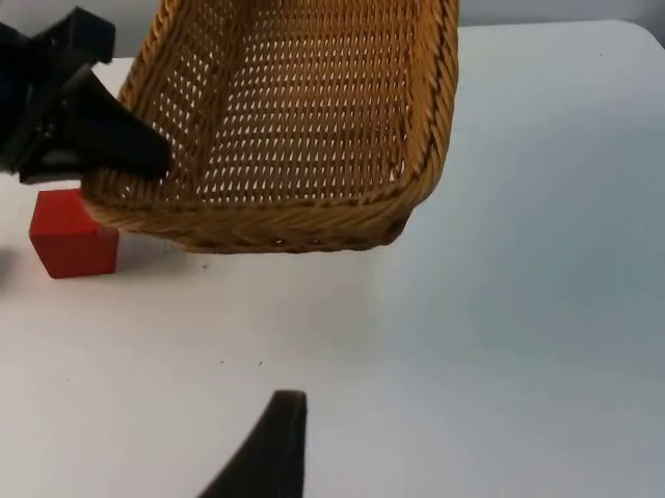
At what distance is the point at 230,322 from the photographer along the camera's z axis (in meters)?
0.483

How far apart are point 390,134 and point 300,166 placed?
2.38 inches

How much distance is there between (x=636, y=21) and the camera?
809 mm

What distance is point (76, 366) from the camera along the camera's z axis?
457 millimetres

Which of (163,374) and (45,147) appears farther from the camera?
(163,374)

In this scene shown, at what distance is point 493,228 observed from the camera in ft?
1.795

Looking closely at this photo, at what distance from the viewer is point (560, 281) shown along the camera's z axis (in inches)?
19.99

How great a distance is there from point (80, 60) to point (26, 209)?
1.066 ft

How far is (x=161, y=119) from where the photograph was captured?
0.392m

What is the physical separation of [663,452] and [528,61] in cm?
46.7

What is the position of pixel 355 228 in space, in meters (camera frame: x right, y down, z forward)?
(0.012, -0.019, 0.309)

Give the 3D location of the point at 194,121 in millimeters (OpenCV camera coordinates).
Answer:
(-90, -96, 418)

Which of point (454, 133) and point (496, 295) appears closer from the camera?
point (496, 295)

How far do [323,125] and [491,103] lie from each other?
31.1cm

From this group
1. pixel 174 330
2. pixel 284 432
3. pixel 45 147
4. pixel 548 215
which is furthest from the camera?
pixel 548 215

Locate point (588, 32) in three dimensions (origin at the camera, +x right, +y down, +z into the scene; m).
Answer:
(0.306, -0.279, 0.760)

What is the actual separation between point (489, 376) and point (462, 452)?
0.208 feet

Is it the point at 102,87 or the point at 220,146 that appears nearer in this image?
the point at 102,87

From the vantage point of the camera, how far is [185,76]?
0.421m

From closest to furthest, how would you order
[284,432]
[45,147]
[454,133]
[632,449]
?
[284,432], [45,147], [632,449], [454,133]

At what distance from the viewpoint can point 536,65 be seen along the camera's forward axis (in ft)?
2.339

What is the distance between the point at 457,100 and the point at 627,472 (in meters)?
0.411

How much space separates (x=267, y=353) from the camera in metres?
0.464
